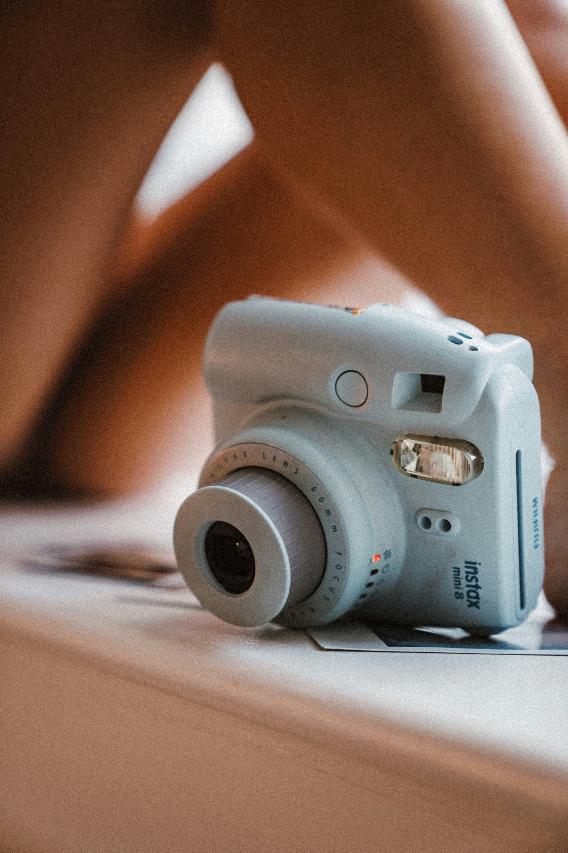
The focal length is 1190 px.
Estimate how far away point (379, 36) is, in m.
0.451
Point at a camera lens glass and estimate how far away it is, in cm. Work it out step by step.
Pixel: (230, 557)
Opposite edges: (215, 521), (244, 591)
Size in the image = sqrt((244 - 215)**2 + (591 - 521)**2) = 76 px
Actual size ~ 2.4 cm
Depth = focal length * actual size / size in the image = 1190 * 2.4 / 76 = 37.6 cm
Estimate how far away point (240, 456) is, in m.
0.393
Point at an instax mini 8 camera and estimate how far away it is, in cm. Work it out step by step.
Pixel: (365, 471)
Opposite edges: (217, 448), (542, 501)
Size in the image = sqrt((542 - 217)**2 + (501 - 448)**2) = 329 px
Actual size ~ 10.7 cm
Depth = focal length * actual size / size in the image = 1190 * 10.7 / 329 = 38.7 cm
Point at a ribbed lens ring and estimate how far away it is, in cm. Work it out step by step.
Pixel: (286, 524)
Opposite edges: (238, 468), (298, 601)
Size in the image = sqrt((298 - 238)**2 + (601 - 468)**2) = 146 px
Actual size ~ 4.6 cm
Depth = focal length * actual size / size in the image = 1190 * 4.6 / 146 = 37.5 cm
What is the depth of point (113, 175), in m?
0.526
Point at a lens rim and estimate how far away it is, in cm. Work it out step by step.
Pixel: (259, 542)
Opposite edges: (196, 492), (269, 620)
Size in the image = sqrt((269 - 196)**2 + (620 - 492)**2) = 147 px
Actual size ~ 4.6 cm
Depth = focal length * actual size / size in the image = 1190 * 4.6 / 147 = 37.2 cm
